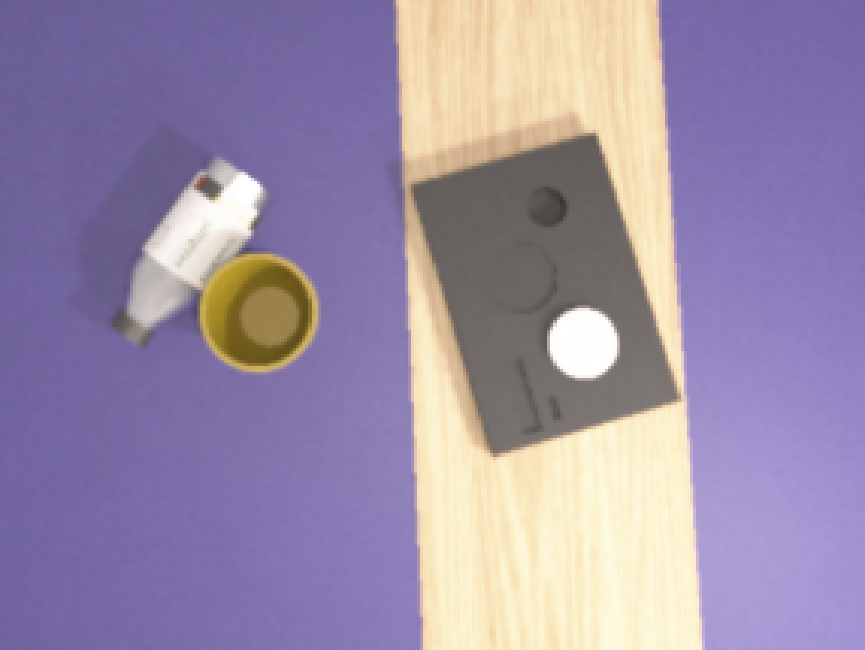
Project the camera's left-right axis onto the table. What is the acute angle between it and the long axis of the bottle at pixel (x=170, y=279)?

55°

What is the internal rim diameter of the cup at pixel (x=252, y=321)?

2.9in

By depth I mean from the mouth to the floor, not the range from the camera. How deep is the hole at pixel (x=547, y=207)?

0.8in

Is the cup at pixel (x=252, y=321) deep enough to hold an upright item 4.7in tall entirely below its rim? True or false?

false

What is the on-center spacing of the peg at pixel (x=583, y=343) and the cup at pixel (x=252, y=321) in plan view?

9.0in

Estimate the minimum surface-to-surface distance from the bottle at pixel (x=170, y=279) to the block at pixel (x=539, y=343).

4.0in

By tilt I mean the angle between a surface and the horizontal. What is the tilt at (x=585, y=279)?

0°

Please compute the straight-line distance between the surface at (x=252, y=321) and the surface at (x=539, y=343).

8.4in

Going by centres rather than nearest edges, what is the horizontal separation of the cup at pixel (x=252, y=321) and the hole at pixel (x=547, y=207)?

8.6in

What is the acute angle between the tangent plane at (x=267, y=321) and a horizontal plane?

0°

